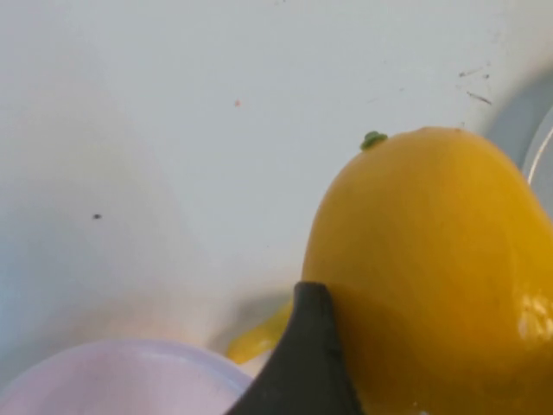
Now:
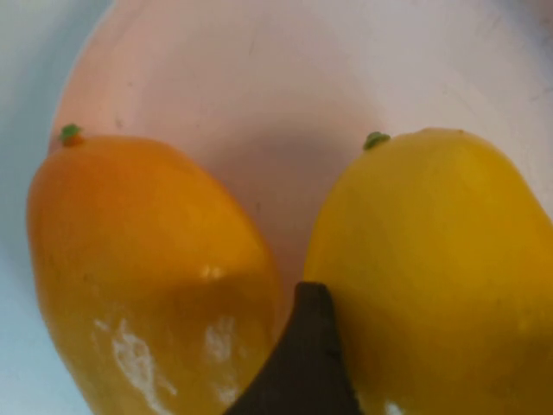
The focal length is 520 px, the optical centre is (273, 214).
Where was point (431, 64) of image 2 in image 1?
[196, 394]
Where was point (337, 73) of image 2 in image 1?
[141, 401]
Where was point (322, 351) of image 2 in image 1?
on the gripper
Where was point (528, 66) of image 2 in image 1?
hidden
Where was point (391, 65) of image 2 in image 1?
[173, 395]
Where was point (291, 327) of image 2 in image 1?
on the gripper
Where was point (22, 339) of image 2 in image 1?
out of view
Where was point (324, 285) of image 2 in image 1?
on the gripper
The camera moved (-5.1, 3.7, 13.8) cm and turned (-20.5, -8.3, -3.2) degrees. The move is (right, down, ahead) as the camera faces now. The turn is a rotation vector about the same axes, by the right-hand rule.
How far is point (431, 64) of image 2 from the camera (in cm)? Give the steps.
In image 1: (196, 394)
Lens distortion: small
Corrected for the turn = (196, 394) rotated by (20.5, 8.3, 3.2) degrees = (270, 198)
Shift in x = 270 - 431 = -161 px
Pixels from centre = 270 - 273 = -3 px
Depth = (focal length · move right - pixels from centre · move ahead) / shift = (520 · (-5.1) - (-3) · 13.8) / (-161) = (-2652 - (-41.4)) / (-161) = -2610.6 / (-161) = 16.2 cm
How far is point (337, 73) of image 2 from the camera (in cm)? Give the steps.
In image 1: (141, 401)
Lens distortion: small
Corrected for the turn = (141, 401) rotated by (20.5, 8.3, 3.2) degrees = (220, 200)
Shift in y = 200 - 73 = 127 px
Pixels from centre = 200 - 214 = -14 px
Depth = (focal length · move down - pixels from centre · move ahead) / shift = (520 · 3.7 - (-14) · 13.8) / 127 = (1924 - (-193.2)) / 127 = 2117.2 / 127 = 16.7 cm
